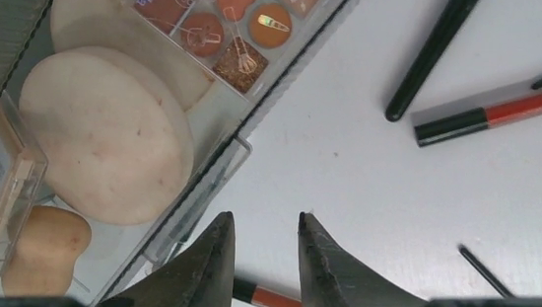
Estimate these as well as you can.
For the spot at pixel [179, 218] and the spot at pixel [39, 50], how much farther from the camera is the first in mm? Roughly is fine. 89 millimetres
From the camera's point of view, which is nearer: the spot at pixel [183, 62] or the spot at pixel [522, 9]? The spot at pixel [183, 62]
How far back from the lens is the spot at pixel [327, 50] in mm? Roughly is fine. 252 millimetres
Determine whether the spot at pixel [493, 276] is located at a distance greater than 100 millimetres from the camera. Reply YES or NO. YES
What's the straight distance from the spot at pixel [426, 157] over to the spot at pixel [522, 9] in mm? Roughly is fine. 94 millimetres
Quick one: depth of the spot at pixel [426, 157] in mm? Roughly is fine. 254 millimetres
